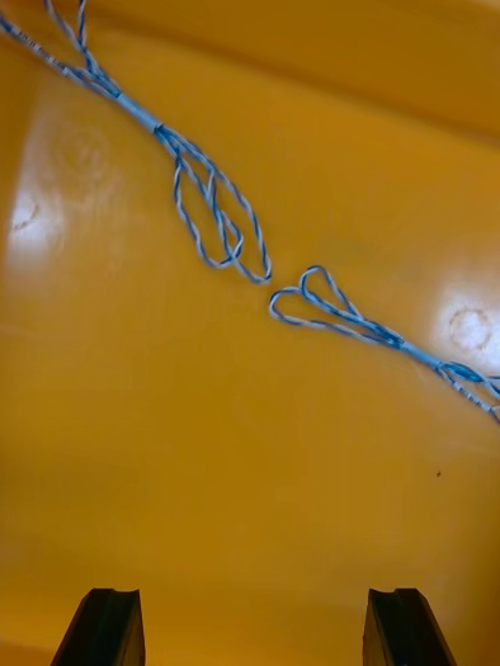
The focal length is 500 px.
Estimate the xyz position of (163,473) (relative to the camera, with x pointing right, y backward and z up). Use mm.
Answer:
(-37, -213, -61)

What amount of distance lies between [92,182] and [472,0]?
0.150 meters

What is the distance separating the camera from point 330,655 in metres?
0.219

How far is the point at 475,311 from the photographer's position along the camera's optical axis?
8.70 inches

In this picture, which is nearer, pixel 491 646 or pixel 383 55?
pixel 383 55

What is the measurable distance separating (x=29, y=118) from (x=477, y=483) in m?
0.249

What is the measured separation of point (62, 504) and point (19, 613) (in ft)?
0.172

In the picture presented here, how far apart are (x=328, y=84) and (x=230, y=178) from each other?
2.27 inches

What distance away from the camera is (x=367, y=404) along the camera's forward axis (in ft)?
0.715

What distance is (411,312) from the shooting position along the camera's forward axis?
21.9 centimetres

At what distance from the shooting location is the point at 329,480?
218 millimetres

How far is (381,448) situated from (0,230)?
0.187m

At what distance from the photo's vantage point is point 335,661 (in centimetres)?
21.9

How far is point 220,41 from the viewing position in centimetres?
20.9

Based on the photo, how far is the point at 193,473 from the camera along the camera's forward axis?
21.4 cm

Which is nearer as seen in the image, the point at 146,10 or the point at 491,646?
the point at 146,10

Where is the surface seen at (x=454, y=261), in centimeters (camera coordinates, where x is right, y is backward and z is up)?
(9.0, -22.0, 3.1)

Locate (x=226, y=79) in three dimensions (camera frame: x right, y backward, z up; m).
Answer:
(-0.010, -0.214, 0.106)

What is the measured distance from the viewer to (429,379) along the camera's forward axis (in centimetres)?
22.0

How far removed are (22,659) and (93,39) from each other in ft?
0.855
